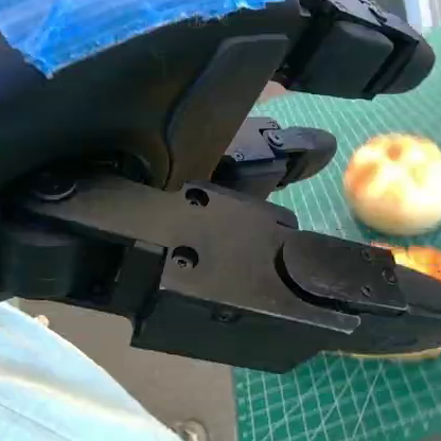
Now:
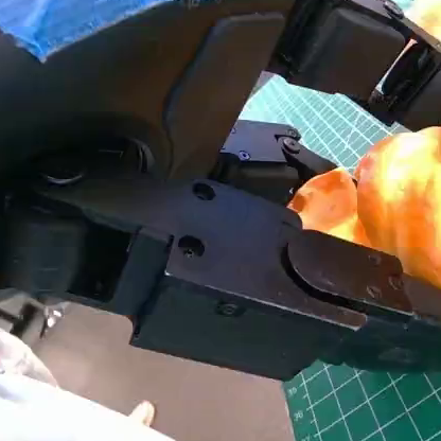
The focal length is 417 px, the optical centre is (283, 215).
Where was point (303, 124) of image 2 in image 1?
hidden
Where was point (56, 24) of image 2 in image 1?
moved
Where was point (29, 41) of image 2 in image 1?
moved
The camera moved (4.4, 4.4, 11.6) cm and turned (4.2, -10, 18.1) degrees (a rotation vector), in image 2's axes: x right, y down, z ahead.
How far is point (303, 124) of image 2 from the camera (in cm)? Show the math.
Match in image 1: hidden, so can't triangulate
Estimated depth ≈ 28.4 cm
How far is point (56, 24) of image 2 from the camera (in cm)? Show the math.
Match in image 1: it moved, so can't triangulate
Estimated depth ≈ 5.1 cm
